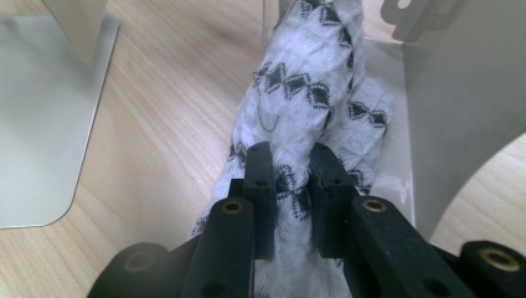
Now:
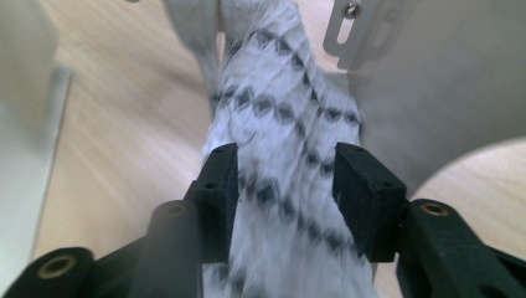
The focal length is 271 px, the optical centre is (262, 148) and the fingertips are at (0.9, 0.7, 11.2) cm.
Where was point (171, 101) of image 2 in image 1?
[216, 57]
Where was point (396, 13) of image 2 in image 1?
out of view
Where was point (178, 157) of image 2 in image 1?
[219, 109]
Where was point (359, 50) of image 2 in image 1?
[420, 18]
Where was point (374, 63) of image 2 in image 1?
[434, 35]
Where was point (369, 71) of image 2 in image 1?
[426, 44]
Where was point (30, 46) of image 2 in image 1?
out of view
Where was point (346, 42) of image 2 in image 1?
[408, 7]
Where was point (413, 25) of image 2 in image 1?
out of view
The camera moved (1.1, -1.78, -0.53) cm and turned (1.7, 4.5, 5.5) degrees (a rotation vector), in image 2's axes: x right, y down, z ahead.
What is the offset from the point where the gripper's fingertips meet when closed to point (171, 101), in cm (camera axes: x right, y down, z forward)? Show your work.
In image 1: (216, 57)
Lens distortion: small
With the camera's turn undone = (216, 57) rotated by (-1.7, -4.5, -5.5) degrees = (186, 70)
Parallax in y = 70 - 101 = -31 px
Pixels from centre = 70 - 148 = -78 px
Depth = (focal length * move down - pixels from centre * move ahead) / parallax = (271 * (-1.78) - (-78) * (-0.53)) / (-31) = (-482.38 - 41.34) / (-31) = -523.72 / (-31) = 16.9 cm
Right of the camera = (x - centre x) * depth / focal length = (171 - 262) * 16.9 / 271 = -5.7 cm
Down from the camera = (y - centre y) * depth / focal length = (101 - 148) * 16.9 / 271 = -2.9 cm
Offset = (right, down, depth) - fingertips = (-5.7, -2.9, 16.9) - (0.9, 0.7, 11.2) = (-6.6, -3.6, 5.7) cm
Is that point where the fingertips would close? no
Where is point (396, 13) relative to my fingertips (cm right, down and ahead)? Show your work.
In image 1: out of view, so can't triangulate
Depth ≈ 14.5 cm
Right of the camera = (x - centre x) * depth / focal length = (396 - 262) * 14.5 / 271 = 7.2 cm
Down from the camera = (y - centre y) * depth / focal length = (13 - 148) * 14.5 / 271 = -7.2 cm
Offset = (right, down, depth) - fingertips = (7.2, -7.2, 14.5) - (0.9, 0.7, 11.2) = (6.3, -7.9, 3.3) cm
Is that point where the fingertips would close? no
